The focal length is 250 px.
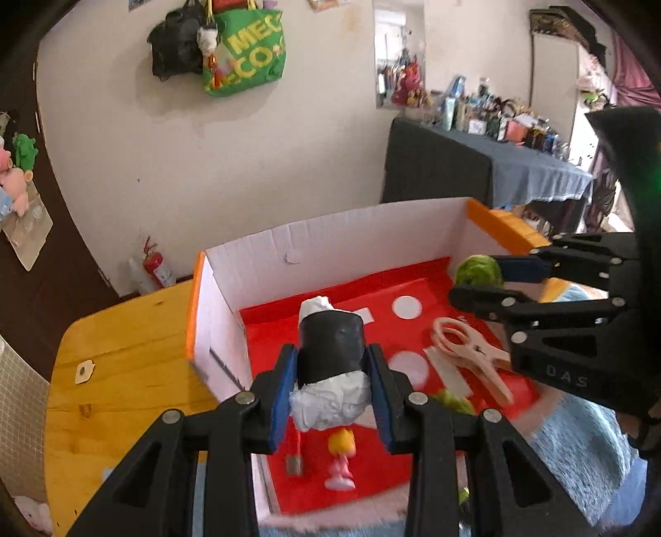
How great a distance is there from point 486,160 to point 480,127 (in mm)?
545

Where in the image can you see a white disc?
(407, 366)

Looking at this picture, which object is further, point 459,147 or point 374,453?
point 459,147

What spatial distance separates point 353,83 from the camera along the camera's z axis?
0.914 metres

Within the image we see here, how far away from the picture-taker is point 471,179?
29.98 inches

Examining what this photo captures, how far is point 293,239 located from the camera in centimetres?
23.2

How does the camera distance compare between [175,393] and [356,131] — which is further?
[356,131]

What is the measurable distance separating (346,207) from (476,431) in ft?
4.711

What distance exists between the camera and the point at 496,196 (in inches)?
28.98

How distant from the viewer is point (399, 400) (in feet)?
0.251

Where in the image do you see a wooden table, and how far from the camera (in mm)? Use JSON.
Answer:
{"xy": [120, 359], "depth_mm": 258}

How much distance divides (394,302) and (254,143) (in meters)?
1.078

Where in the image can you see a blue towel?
(578, 446)

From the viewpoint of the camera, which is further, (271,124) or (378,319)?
(271,124)

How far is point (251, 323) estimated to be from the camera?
0.911ft

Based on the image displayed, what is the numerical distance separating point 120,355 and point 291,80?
46.20 inches

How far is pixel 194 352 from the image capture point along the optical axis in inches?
5.41

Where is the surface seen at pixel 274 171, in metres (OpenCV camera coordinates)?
(-0.274, -0.565, 1.139)

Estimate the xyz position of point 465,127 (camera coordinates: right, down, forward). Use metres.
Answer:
(0.673, -0.790, 0.949)

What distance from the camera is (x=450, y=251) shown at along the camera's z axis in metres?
0.292
